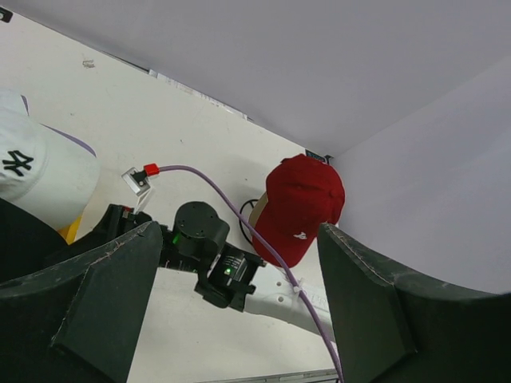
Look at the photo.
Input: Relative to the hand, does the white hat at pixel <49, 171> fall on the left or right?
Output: Left.
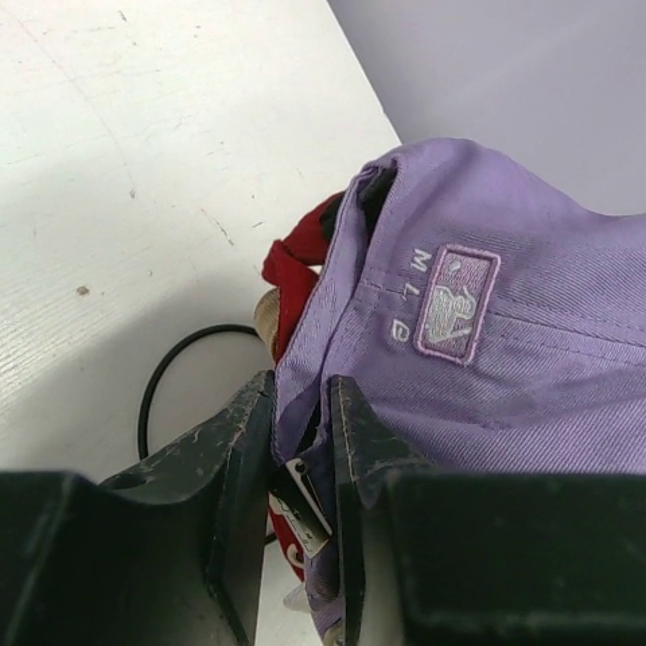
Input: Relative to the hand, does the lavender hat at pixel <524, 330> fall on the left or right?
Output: Right.
